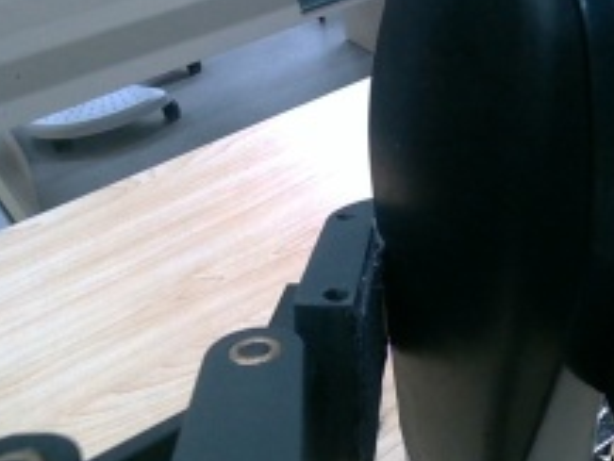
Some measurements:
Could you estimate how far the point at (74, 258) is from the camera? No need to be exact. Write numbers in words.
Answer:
fifty centimetres
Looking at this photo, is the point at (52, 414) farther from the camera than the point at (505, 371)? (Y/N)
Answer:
Y
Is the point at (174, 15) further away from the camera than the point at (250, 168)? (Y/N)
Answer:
Y
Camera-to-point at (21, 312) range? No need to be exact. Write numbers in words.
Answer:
forty-six centimetres
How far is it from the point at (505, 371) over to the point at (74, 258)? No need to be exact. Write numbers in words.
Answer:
forty-six centimetres
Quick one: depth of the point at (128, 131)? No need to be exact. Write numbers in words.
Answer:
two hundred four centimetres
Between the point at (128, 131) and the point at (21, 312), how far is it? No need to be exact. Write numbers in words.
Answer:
one hundred sixty-six centimetres
